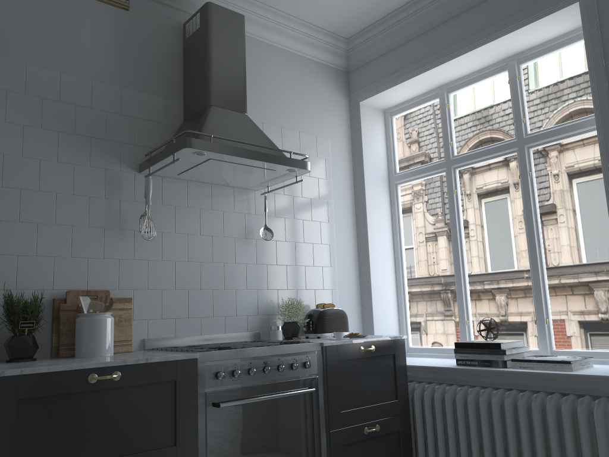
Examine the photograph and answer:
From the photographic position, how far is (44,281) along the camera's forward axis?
2636 mm

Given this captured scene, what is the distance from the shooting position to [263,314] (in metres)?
3.46

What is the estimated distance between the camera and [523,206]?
11.4ft

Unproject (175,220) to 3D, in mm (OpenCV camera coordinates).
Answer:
(-770, -48, 3153)

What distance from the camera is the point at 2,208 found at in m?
2.57

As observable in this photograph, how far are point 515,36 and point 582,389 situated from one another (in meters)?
2.14

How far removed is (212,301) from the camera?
3.23 m

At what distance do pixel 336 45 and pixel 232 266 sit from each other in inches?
79.3

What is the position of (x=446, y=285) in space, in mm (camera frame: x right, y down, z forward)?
(1057, 421, 3912)

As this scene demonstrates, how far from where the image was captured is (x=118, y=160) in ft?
9.78

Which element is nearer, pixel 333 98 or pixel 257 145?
pixel 257 145

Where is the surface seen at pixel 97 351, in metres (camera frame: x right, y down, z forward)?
(-0.98, 0.58, 2.49)

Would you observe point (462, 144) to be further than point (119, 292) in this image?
Yes

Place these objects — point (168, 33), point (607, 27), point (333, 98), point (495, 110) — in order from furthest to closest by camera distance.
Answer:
point (333, 98) → point (495, 110) → point (168, 33) → point (607, 27)

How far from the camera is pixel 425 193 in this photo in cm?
413

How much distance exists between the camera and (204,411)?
2.43 metres

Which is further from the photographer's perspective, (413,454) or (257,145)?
(413,454)

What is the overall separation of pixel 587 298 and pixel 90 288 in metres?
2.85

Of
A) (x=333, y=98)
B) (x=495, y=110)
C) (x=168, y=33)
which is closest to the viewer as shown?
(x=168, y=33)

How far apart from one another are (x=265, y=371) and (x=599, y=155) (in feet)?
7.65

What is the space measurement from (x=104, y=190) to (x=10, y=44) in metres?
0.86

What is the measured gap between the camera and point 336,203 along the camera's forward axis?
4054 millimetres

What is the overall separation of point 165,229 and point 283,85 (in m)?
1.47
